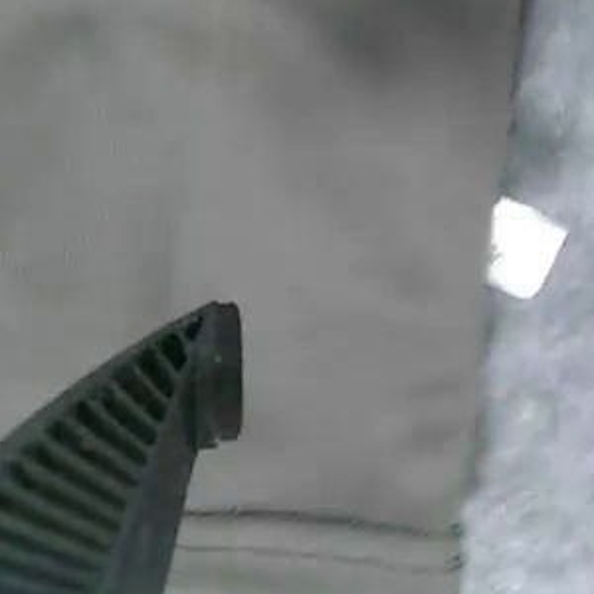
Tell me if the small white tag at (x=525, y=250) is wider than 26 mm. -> No
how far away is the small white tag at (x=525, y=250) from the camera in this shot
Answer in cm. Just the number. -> 18.5
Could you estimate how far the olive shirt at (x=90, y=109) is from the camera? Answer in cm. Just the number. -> 18.8
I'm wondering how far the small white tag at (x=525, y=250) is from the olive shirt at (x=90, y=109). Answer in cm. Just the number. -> 9.6
